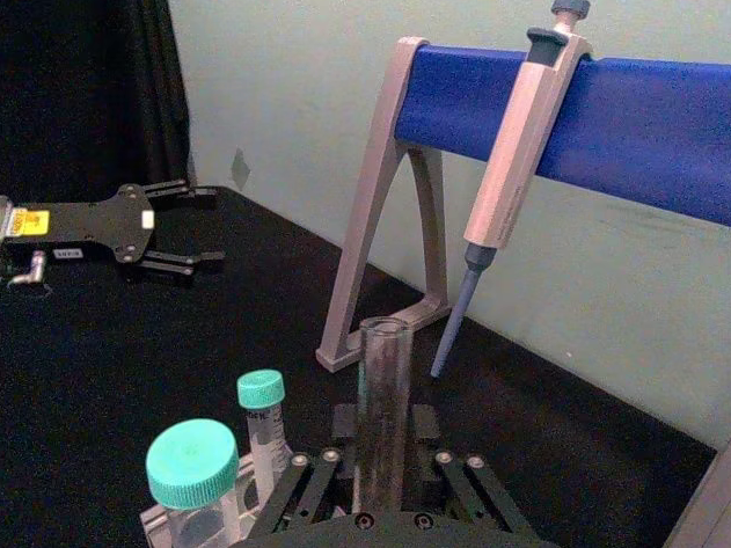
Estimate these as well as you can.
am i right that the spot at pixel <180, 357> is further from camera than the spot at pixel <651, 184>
yep
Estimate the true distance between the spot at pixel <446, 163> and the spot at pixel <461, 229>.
7.0 cm
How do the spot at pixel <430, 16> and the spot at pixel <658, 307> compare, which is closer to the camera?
Should be the spot at pixel <658, 307>.
